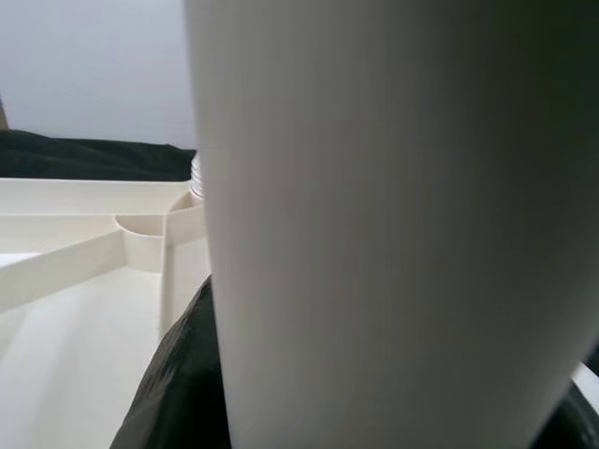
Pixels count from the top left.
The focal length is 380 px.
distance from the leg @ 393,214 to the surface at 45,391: 26 cm.
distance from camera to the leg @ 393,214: 5 cm.
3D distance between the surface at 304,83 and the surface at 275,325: 4 cm.
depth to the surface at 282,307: 6 cm.
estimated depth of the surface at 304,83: 5 cm.
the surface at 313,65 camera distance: 5 cm.
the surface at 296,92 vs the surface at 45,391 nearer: The surface at 296,92.
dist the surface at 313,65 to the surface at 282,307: 4 cm.
